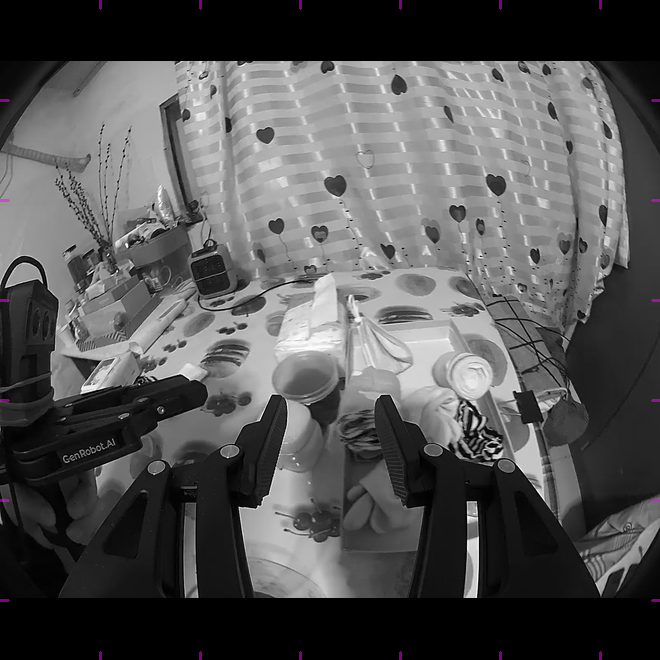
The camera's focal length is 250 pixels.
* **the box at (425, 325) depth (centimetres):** 34.0
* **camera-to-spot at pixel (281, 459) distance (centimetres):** 20.7
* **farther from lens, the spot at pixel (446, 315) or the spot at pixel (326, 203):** spot at pixel (326, 203)
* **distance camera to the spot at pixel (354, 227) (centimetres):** 67.1
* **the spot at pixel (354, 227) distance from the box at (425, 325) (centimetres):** 44.8
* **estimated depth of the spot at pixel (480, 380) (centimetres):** 20.7
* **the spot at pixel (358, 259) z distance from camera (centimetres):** 72.1
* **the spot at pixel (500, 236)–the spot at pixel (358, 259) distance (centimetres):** 44.2
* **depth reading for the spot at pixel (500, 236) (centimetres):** 56.9
